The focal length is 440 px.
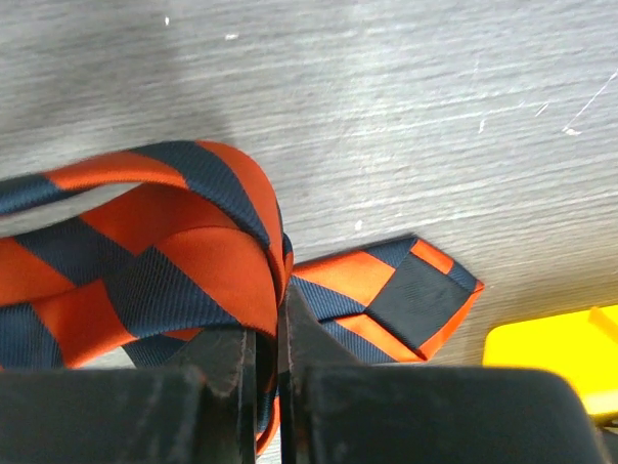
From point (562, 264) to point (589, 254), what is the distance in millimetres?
14

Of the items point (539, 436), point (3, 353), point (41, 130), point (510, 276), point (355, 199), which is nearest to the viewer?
point (539, 436)

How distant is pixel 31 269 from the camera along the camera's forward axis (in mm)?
144

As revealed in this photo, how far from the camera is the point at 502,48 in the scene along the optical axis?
17.0 centimetres

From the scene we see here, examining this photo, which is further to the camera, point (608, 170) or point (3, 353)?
point (608, 170)

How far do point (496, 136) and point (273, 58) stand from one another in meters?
0.10

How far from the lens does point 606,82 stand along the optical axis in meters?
0.18

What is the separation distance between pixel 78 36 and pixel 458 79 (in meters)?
0.14

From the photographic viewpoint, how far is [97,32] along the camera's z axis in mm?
143

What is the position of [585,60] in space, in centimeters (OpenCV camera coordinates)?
(10.7, -6.6, 17.8)

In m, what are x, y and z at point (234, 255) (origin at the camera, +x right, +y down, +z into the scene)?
(-0.020, 0.006, 0.118)

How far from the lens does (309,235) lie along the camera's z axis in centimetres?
19.4

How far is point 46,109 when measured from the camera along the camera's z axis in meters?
0.15

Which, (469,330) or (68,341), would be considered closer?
(68,341)

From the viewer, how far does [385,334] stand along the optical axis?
0.21 metres

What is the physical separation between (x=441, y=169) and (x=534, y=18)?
62mm

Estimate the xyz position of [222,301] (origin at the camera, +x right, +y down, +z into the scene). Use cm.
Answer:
(-2.1, 1.7, 10.5)

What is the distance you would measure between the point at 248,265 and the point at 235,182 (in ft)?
0.10

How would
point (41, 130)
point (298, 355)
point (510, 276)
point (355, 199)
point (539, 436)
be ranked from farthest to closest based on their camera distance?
1. point (510, 276)
2. point (355, 199)
3. point (41, 130)
4. point (298, 355)
5. point (539, 436)

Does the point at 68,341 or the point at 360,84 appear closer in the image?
the point at 68,341

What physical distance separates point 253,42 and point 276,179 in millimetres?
52

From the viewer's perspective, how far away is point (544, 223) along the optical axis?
21.3cm

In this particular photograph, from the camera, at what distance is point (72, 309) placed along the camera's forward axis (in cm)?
13.5
